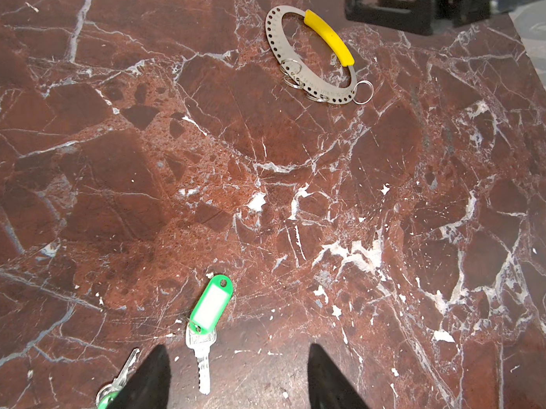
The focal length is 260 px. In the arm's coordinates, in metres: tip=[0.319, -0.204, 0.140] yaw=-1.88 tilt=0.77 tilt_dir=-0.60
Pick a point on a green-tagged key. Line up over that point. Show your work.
Green-tagged key: at (219, 291)
Going straight down, the gripper lands at: (192, 319)
Offset right in the picture ≈ 0.022 m
Offset up in the picture ≈ 0.021 m
Picture right, in the arm's axes = (cos(yaw), sin(yaw)) = (cos(-1.88), sin(-1.88)) = (-0.304, -0.953)
Picture up, in the arm's axes = (-sin(yaw), cos(yaw)) = (0.953, -0.304)
Move = offset right · picture right + offset up · picture up = 0.022 · (-0.304, -0.953) + 0.021 · (0.953, -0.304) = (0.013, -0.027) m
Goal = tip + move = (0.319, -0.204) + (0.013, -0.027) = (0.332, -0.231) m
Distance to move = √(0.013² + (-0.027)²) = 0.030 m
Lined up before moving (within 0.02 m)? 0.030 ≥ 0.02, so no
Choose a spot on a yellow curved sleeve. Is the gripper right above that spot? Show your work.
Yellow curved sleeve: at (313, 19)
Going straight down, the gripper lands at: (192, 319)
Offset right in the picture ≈ 0.129 m
Offset up in the picture ≈ 0.311 m
Picture right, in the arm's axes = (cos(yaw), sin(yaw)) = (cos(-1.88), sin(-1.88)) = (-0.304, -0.953)
Picture up, in the arm's axes = (-sin(yaw), cos(yaw)) = (0.953, -0.304)
Move = offset right · picture right + offset up · picture up = 0.129 · (-0.304, -0.953) + 0.311 · (0.953, -0.304) = (0.257, -0.217) m
Goal = tip + move = (0.319, -0.204) + (0.257, -0.217) = (0.576, -0.421) m
Distance to move = √(0.257² + (-0.217)²) = 0.336 m
Lined up (within 0.02 m)? 0.336 ≥ 0.02, so no
